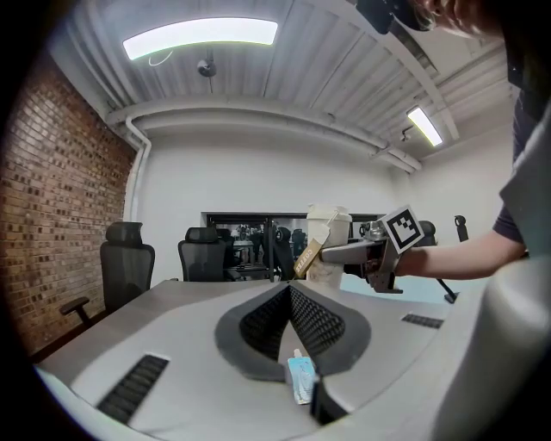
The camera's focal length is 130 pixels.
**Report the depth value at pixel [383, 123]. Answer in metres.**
1.732 m.

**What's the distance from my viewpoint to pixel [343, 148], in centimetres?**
233.1 cm.

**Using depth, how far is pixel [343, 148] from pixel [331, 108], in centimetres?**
87.5 cm.

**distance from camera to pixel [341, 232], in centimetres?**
22.5 cm.

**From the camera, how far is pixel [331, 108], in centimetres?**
164.4 cm.

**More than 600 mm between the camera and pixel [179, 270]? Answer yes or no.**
Yes.

